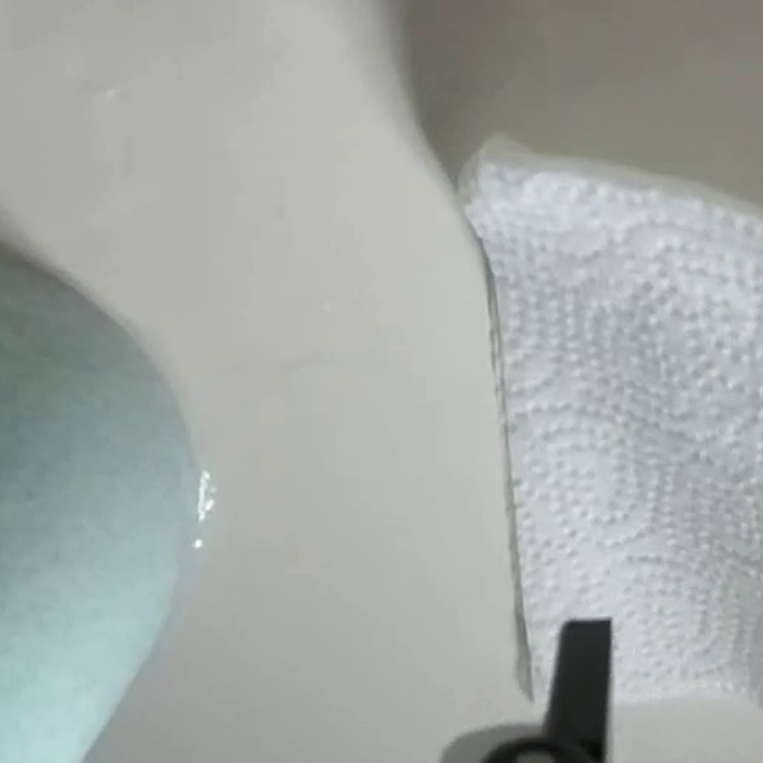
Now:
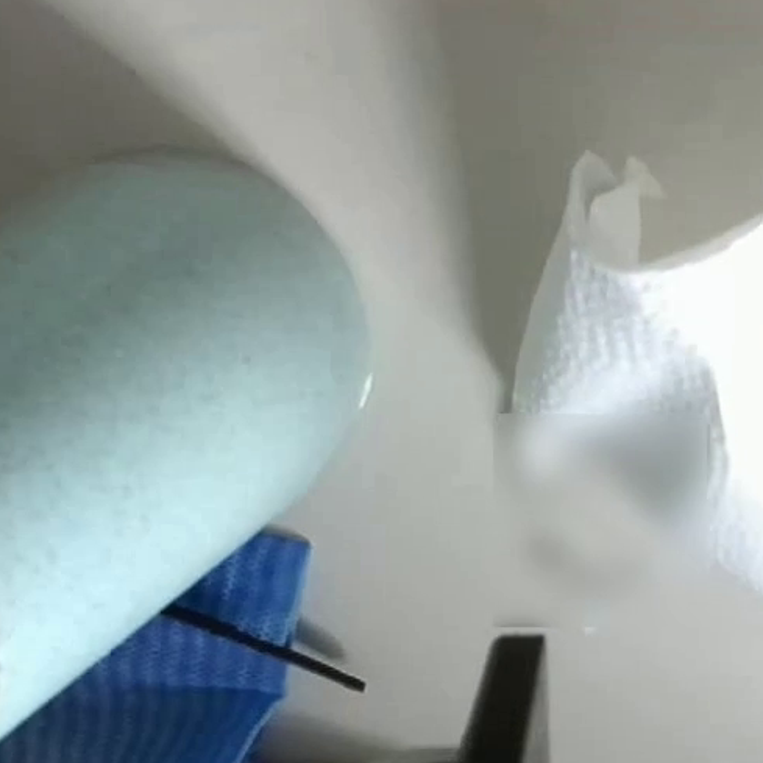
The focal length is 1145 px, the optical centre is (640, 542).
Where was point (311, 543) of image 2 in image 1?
hidden
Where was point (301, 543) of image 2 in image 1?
out of view
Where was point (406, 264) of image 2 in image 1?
[84, 305]
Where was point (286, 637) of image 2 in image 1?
out of view
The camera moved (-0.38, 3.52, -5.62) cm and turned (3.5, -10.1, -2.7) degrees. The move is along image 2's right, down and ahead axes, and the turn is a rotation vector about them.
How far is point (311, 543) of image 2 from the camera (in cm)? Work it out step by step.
In image 1: hidden, so can't triangulate
Depth ≈ 32.2 cm
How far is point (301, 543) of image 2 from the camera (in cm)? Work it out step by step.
In image 1: out of view, so can't triangulate
Depth ≈ 32.0 cm
